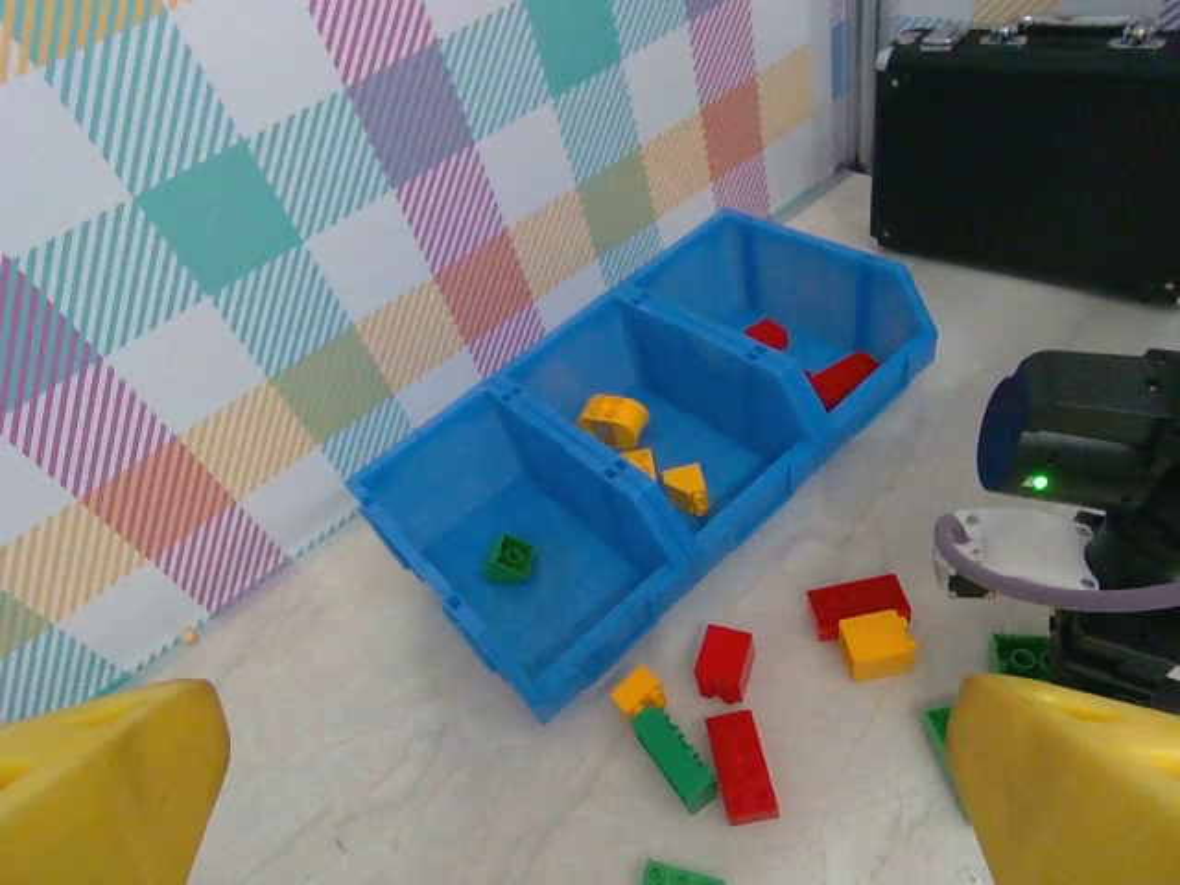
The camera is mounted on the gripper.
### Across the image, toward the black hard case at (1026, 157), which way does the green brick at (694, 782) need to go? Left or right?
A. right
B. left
A

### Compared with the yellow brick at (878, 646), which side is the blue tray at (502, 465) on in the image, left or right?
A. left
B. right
A

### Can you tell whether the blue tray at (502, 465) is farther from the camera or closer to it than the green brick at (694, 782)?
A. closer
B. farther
B

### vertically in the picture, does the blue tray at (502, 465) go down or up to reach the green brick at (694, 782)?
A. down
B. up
A

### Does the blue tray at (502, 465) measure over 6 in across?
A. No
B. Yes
B

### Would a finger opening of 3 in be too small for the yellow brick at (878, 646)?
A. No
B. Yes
A

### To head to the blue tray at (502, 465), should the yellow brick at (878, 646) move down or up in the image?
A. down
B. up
B

